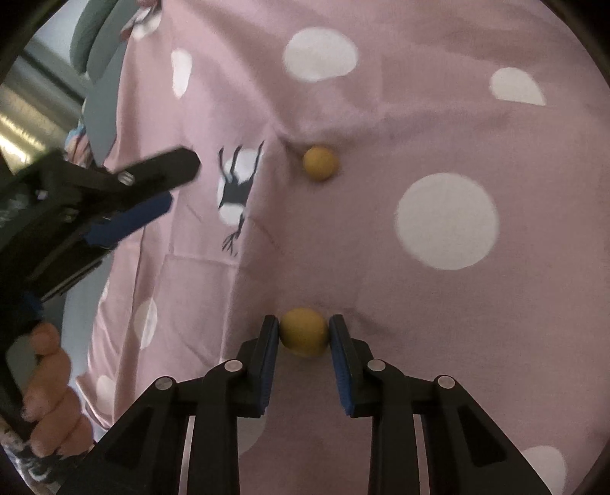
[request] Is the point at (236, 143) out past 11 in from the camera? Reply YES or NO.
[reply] NO
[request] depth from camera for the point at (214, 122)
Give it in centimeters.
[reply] Approximately 19.4 cm.
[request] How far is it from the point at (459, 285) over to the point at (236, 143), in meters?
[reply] I get 0.210 m.
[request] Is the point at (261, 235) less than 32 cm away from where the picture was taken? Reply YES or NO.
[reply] YES
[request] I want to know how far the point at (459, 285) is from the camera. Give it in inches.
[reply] About 4.1 in from the camera.
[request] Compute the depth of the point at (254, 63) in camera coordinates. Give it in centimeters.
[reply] About 14.7 cm from the camera.
